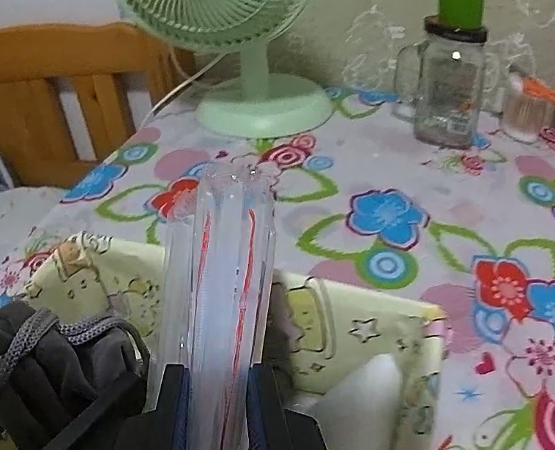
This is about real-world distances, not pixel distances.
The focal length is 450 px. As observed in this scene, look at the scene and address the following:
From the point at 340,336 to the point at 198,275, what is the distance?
9.7 centimetres

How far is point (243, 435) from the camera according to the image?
0.123 meters

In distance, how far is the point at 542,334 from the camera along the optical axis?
0.942ft

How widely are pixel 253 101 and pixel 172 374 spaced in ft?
1.576

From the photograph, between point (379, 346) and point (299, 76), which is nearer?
point (379, 346)

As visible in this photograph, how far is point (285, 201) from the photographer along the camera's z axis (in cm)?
41.9

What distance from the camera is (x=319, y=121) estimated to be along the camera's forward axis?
0.538 m

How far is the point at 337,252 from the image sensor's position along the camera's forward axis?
363mm

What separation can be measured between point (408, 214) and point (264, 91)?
0.838 feet

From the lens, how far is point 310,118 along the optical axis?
1.734 ft

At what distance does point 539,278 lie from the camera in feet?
1.084

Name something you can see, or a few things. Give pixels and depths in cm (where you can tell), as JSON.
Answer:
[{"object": "clear plastic packet", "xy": [224, 291]}, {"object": "floral tablecloth", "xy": [550, 320], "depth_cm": 29.6}, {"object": "glass jar mug", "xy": [447, 86]}, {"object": "small toothpick jar", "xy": [528, 112], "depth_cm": 49.2}]

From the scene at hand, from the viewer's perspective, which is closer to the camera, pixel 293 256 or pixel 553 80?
pixel 293 256

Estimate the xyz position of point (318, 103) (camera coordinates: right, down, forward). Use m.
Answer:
(0.052, -0.150, 0.545)

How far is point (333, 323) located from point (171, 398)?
0.381 ft

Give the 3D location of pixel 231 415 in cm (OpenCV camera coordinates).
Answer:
(-1.3, 5.5, 12.2)

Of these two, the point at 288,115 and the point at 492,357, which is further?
the point at 288,115

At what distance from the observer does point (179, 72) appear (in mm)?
659
